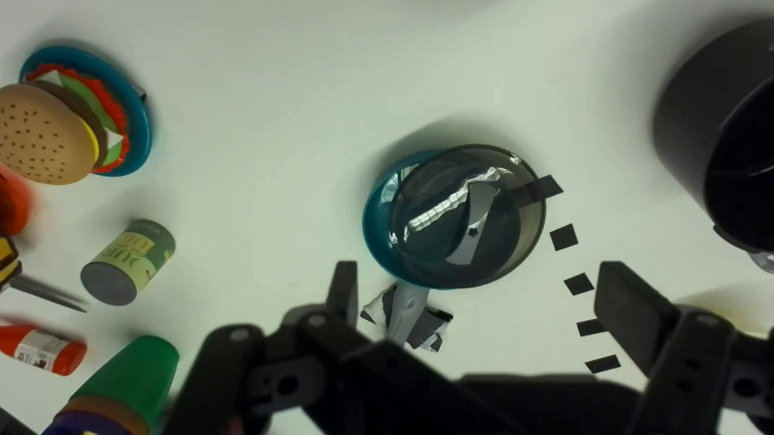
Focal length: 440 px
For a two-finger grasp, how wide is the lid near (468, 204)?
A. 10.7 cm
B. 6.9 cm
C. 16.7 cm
A

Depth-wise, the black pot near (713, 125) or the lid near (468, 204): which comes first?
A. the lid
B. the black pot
B

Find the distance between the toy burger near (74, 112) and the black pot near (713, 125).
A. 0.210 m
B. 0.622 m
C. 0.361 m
C

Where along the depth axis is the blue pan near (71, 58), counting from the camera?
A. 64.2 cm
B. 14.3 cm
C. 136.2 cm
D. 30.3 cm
D

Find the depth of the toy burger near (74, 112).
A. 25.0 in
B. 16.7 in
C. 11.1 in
C

